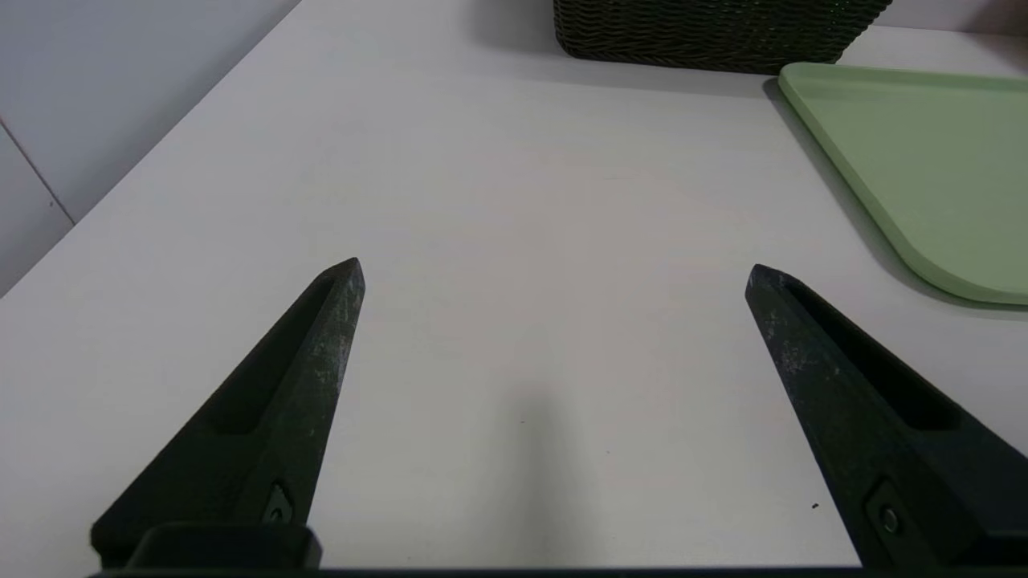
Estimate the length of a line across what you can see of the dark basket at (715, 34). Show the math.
Actual span ≈ 23.4 cm
Edge pixels: (557, 36), (856, 36)
Span in the image = 856 - 557 = 299 px
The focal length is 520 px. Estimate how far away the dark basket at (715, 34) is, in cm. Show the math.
Distance from the camera = focal length * actual span / span in the image = 520 * 23.4 / 299 = 40.7 cm
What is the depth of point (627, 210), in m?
0.293
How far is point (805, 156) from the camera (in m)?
0.347
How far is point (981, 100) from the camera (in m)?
0.420
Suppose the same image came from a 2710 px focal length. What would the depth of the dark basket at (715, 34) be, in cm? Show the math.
Distance from the camera = focal length * actual span / span in the image = 2710 * 23.4 / 299 = 212.1 cm
